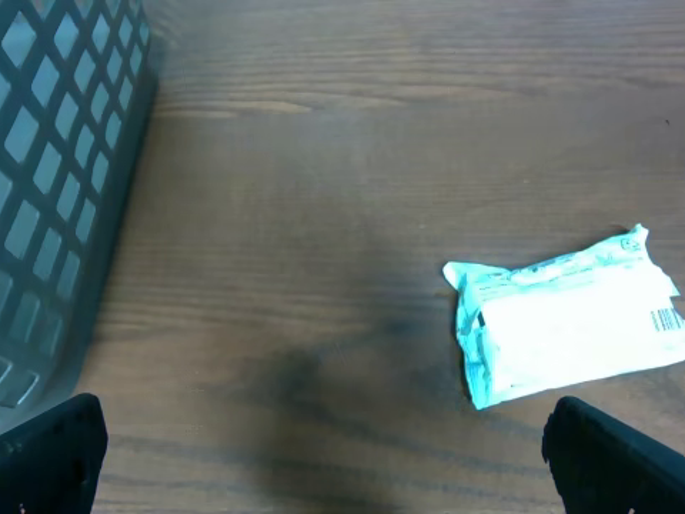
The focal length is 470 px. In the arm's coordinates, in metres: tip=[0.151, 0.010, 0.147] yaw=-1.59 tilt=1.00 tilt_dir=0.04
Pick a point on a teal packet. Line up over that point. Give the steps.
Teal packet: at (575, 314)
Going straight down, the gripper lands at: (351, 489)
Gap right in the image ≈ 0.120 m
Gap up in the image ≈ 0.078 m
Image right, in the arm's axes = (cos(yaw), sin(yaw)) = (cos(-1.59), sin(-1.59)) = (-0.019, -1.000)
Image up, in the arm's axes = (-sin(yaw), cos(yaw)) = (1.000, -0.019)
Move = gap right · image right + gap up · image up = 0.120 · (-0.019, -1.000) + 0.078 · (1.000, -0.019) = (0.076, -0.121) m
Goal = tip + move = (0.151, 0.010) + (0.076, -0.121) = (0.227, -0.111) m
Length of the move = √(0.076² + (-0.121)²) = 0.143 m
Lined up before moving (within 0.02 m)? 0.143 ≥ 0.02, so no
